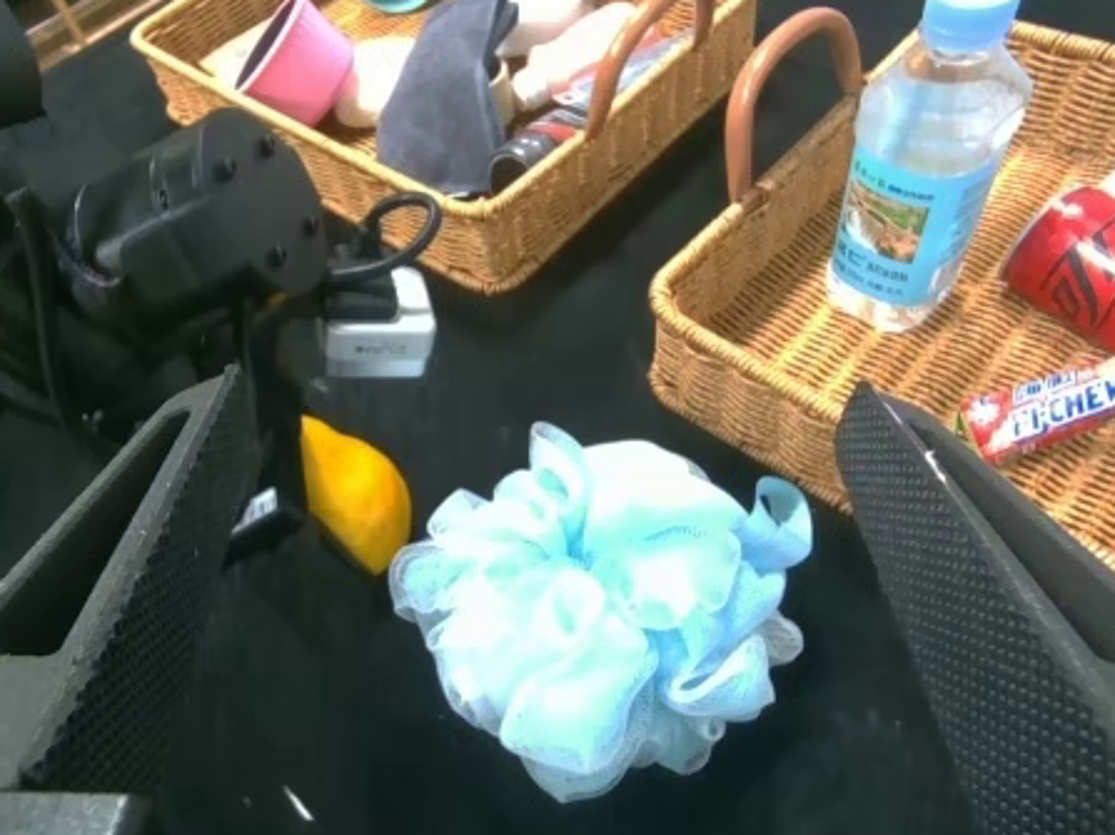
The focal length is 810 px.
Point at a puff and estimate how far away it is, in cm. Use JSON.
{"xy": [602, 611], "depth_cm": 28.0}
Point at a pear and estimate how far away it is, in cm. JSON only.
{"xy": [350, 492], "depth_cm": 37.0}
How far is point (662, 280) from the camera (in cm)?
39.6
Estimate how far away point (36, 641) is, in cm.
8.4
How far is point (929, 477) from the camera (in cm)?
10.2
